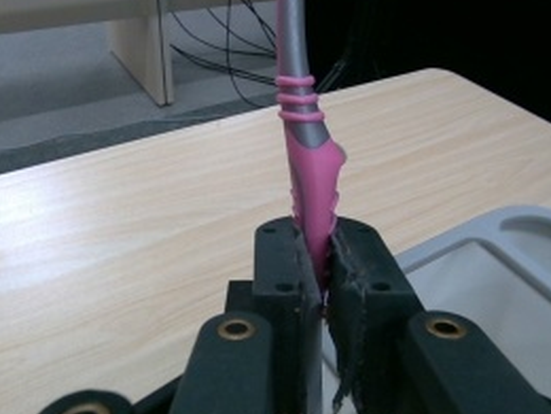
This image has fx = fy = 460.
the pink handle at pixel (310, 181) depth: 3.7in.
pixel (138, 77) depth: 72.8in.
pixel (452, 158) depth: 16.1in.
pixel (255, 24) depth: 84.3in.
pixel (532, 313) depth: 6.4in.
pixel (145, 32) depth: 65.0in.
